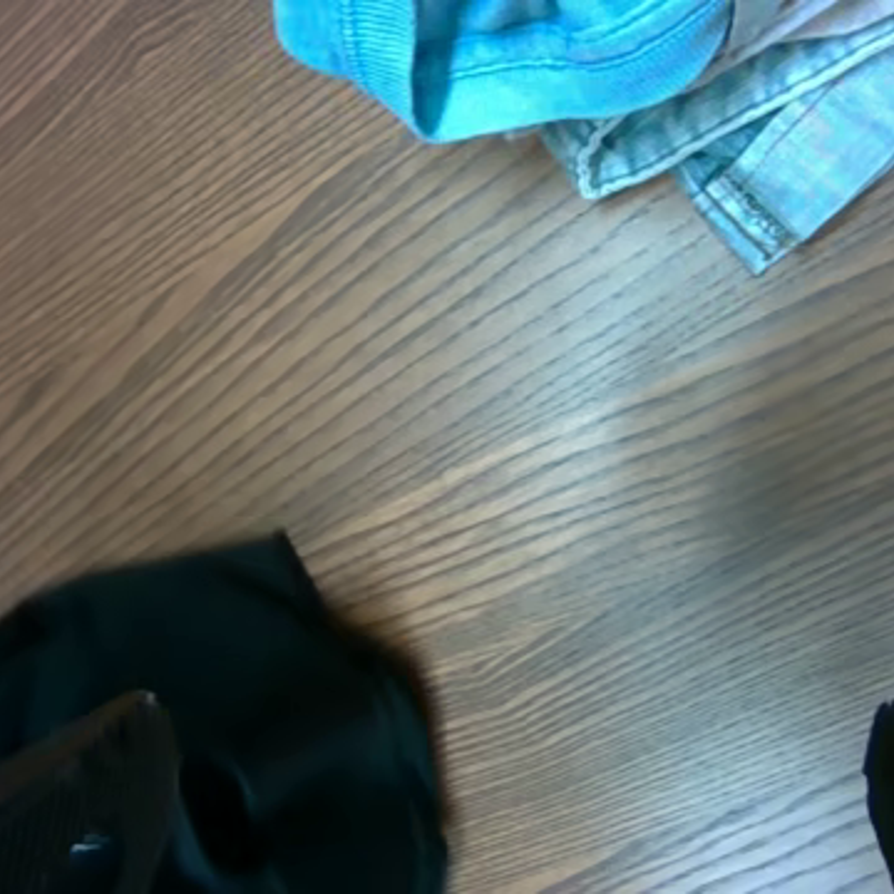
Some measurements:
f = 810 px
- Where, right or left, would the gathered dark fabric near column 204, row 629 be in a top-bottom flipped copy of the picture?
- Left
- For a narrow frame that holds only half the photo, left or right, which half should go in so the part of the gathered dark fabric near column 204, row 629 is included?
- Left
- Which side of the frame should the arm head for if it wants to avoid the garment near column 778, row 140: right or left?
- Left
